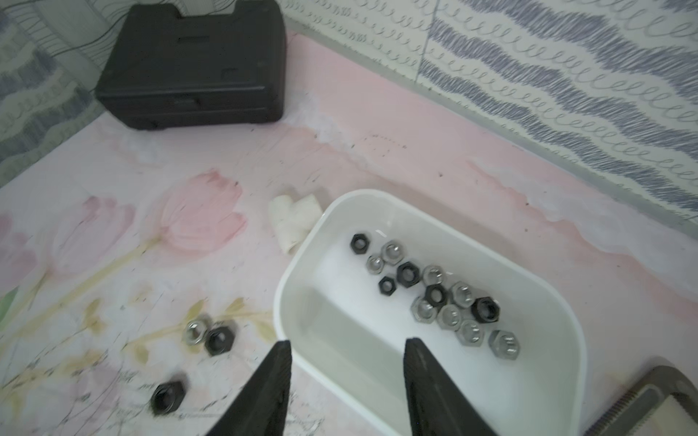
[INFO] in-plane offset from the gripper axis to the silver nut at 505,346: 16.8 cm to the right; 14.4 cm down
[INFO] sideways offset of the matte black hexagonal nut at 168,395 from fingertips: 17.7 cm to the left
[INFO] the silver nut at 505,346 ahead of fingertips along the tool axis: 11.3 cm
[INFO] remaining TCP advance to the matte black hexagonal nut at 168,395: 7.8 cm
